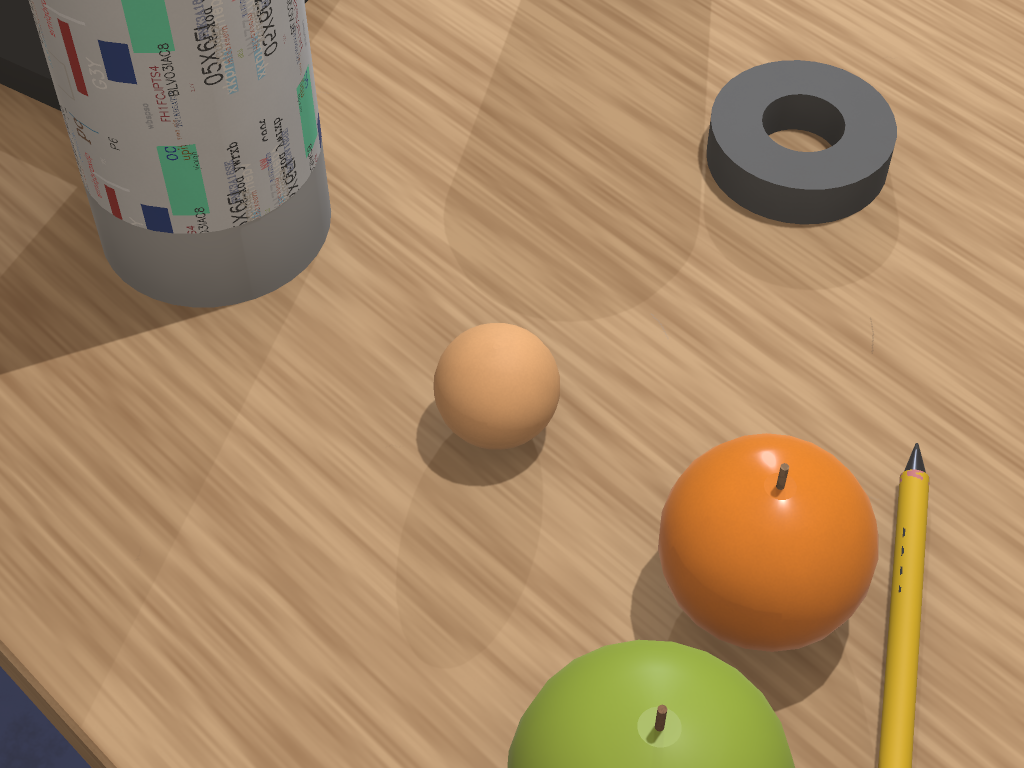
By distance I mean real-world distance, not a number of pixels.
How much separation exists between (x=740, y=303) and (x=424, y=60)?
0.18 metres

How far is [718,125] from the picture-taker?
2.074ft

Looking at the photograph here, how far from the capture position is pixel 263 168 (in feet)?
1.84

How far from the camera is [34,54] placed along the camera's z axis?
2.167 feet

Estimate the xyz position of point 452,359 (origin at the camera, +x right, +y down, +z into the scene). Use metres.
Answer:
(-0.020, -0.008, 0.540)

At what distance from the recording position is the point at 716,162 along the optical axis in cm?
63.4

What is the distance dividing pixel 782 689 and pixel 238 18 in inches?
10.54

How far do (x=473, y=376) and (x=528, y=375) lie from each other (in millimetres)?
18

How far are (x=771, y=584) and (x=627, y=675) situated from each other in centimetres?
6.2

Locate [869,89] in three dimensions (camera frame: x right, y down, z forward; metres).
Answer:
(0.140, -0.116, 0.644)

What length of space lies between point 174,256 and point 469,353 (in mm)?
119

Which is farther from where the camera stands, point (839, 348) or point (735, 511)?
point (839, 348)

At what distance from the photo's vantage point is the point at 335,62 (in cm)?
68.2

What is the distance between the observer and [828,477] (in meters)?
0.49

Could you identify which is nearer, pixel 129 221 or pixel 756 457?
pixel 756 457

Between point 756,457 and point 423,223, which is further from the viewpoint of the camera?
point 423,223

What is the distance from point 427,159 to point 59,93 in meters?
0.16

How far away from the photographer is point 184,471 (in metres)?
0.56

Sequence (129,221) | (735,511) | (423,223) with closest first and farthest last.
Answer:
(735,511), (129,221), (423,223)

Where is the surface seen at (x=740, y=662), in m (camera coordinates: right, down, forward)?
(0.072, 0.087, 0.514)

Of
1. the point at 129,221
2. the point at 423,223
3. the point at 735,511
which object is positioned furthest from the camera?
the point at 423,223

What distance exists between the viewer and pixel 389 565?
21.08 inches

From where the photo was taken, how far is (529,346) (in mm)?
540
